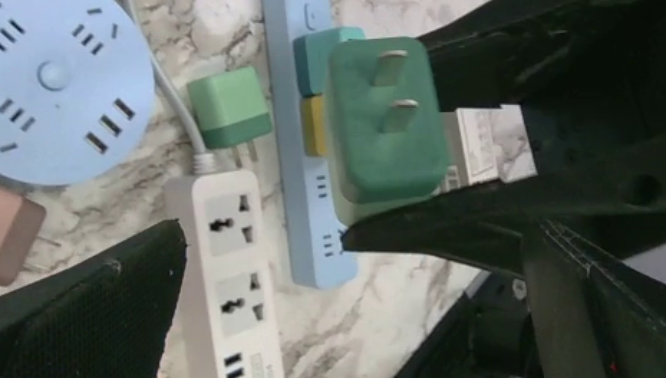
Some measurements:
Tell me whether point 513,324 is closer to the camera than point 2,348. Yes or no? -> No.
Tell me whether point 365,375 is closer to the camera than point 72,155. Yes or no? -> No.
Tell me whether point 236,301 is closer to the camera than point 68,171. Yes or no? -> No.
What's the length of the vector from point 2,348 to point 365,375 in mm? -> 455mm.
